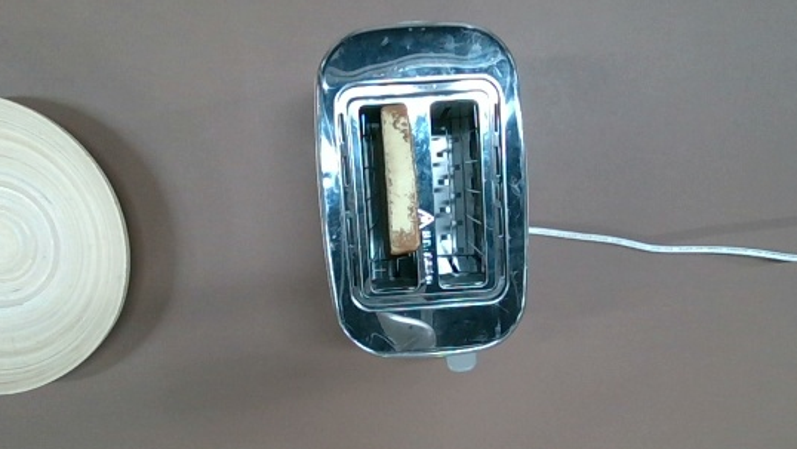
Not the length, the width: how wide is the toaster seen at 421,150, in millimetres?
About 153 millimetres
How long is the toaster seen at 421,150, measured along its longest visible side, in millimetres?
About 245 millimetres
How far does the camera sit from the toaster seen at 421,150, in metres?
About 0.422 metres
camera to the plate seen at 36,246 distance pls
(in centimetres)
About 59.4 centimetres
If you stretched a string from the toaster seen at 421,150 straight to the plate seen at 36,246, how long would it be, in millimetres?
About 443 millimetres
